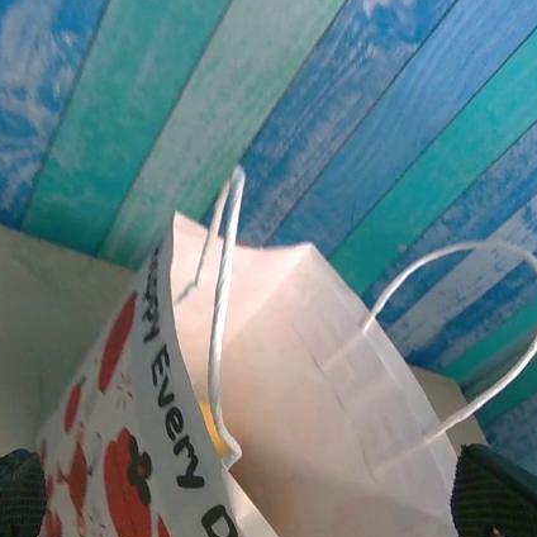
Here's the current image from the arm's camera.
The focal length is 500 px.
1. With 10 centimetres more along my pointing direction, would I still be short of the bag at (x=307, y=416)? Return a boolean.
True
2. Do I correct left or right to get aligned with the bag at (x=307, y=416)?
Right.
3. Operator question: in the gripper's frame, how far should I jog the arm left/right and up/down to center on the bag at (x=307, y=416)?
4.0 centimetres right, 14.8 centimetres down.
